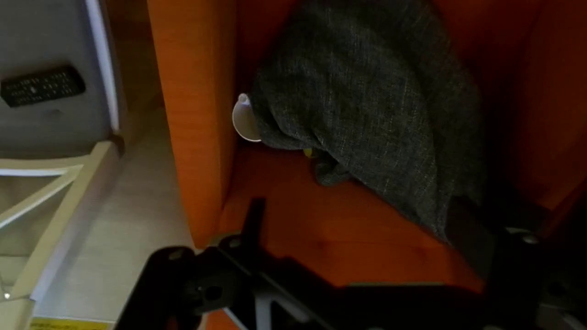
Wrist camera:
How much farther than the cloth at 362,82 is the cup at 244,121 from the camera?
A. 4.2cm B. 8.9cm
B
From this vantage point, how far off is the spot at pixel 93,177?
A. 68.3cm B. 44.5cm C. 160.4cm D. 104.6cm
A
I need to know which of the spot at pixel 448,108 and the spot at pixel 493,83 is farther from the camera.
A. the spot at pixel 493,83 B. the spot at pixel 448,108
A
distance camera the spot at pixel 58,145
A. 112.5cm B. 74.5cm
B
Can you estimate how far the cup at 244,121 is from the cloth at 362,82?
A. 10.7cm B. 22.6cm
B
